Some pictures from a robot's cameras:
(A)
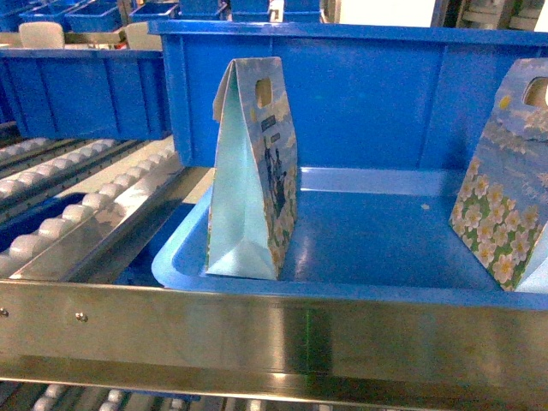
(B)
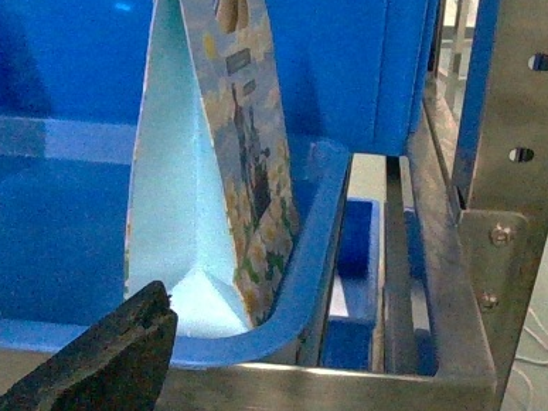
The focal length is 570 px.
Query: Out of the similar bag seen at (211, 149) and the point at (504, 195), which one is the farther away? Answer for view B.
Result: the point at (504, 195)
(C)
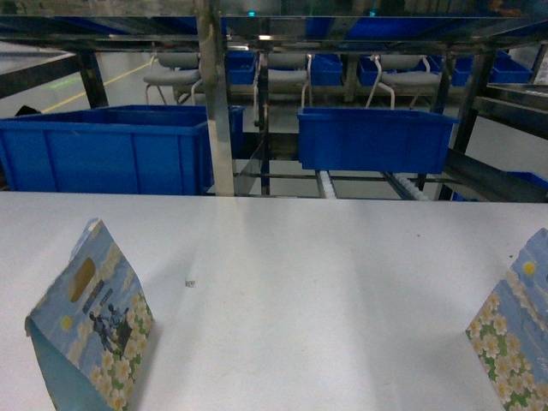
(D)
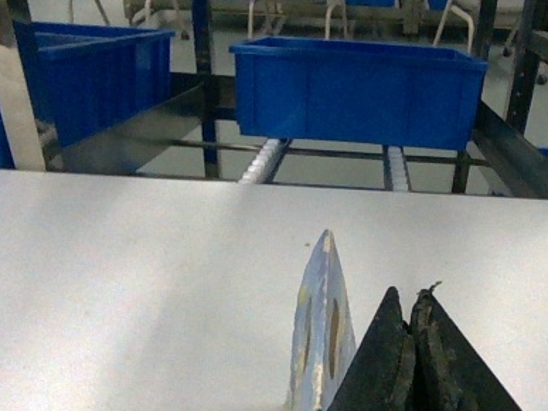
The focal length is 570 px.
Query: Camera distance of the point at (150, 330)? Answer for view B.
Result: 3.7 in
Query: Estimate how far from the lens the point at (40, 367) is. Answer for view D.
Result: 18.1 in
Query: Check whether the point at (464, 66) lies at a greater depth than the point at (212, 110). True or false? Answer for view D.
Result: false
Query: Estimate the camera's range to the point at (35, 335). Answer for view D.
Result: 19.2 in
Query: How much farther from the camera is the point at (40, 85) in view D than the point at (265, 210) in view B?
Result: 15.6 in
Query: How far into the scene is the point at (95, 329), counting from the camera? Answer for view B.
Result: 3.5 in
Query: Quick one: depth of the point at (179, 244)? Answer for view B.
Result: 10.1 in
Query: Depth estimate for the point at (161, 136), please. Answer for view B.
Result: 9.3 in
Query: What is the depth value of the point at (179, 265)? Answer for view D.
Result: 22.0 in
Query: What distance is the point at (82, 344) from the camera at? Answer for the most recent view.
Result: 18.7 in
